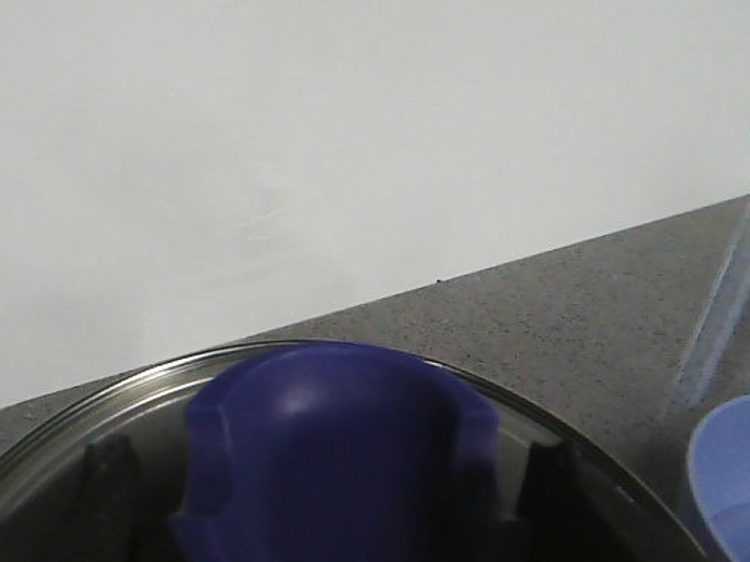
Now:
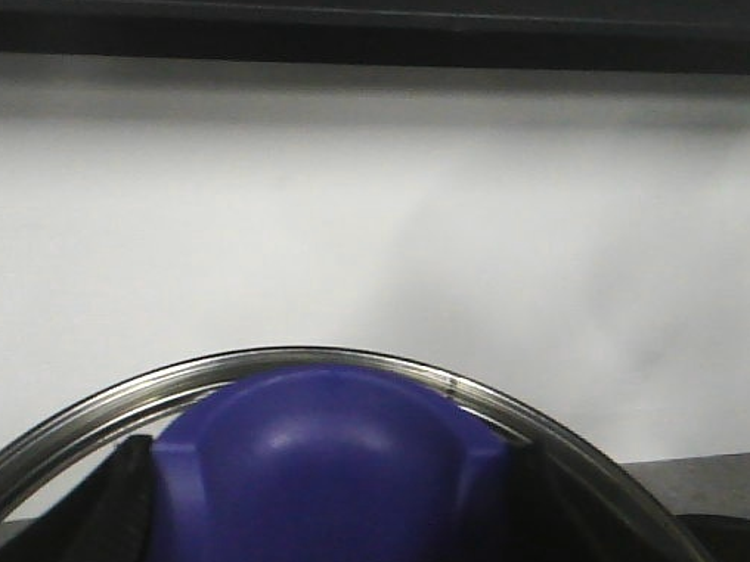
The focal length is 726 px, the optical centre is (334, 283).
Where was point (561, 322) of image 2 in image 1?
[126, 149]
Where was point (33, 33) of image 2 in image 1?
out of view
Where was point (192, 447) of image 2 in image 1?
moved
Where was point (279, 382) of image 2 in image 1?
moved
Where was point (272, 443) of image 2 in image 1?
moved
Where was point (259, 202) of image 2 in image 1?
out of view
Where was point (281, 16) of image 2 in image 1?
out of view
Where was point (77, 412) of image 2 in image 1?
moved
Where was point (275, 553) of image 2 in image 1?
moved
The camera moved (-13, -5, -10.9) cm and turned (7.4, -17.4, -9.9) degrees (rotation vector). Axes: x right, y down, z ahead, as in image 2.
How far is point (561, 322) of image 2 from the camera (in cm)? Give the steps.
Match in image 1: (126, 149)
Lens distortion: small
Corrected for the turn = (126, 149) rotated by (-7.4, 17.4, 9.9) degrees = (369, 234)
Parallax in x = 369 − 561 = -192 px
Pixels from centre = 369 − 334 = 35 px
Depth = (focal length × move right − pixels from centre × move ahead) / parallax = (726 × (-13) − 35 × (-10.9)) / (-192) = (-9438 − (-381.5)) / (-192) = -9056.5 / (-192) = 47.2 cm
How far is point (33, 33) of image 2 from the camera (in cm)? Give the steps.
Match in image 1: out of view, so can't triangulate
Depth ≈ 29.0 cm
